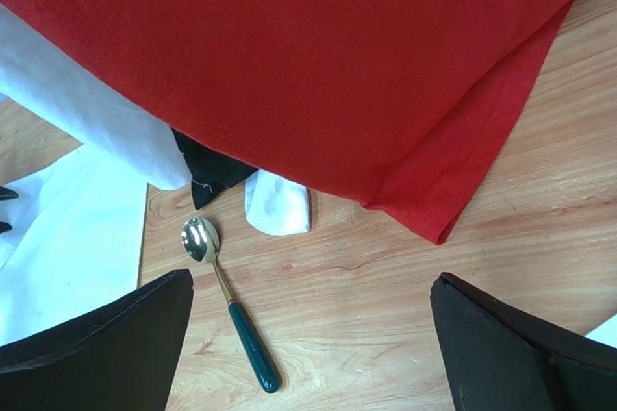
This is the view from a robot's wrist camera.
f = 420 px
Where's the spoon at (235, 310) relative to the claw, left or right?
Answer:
left
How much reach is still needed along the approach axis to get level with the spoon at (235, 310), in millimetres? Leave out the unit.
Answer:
98
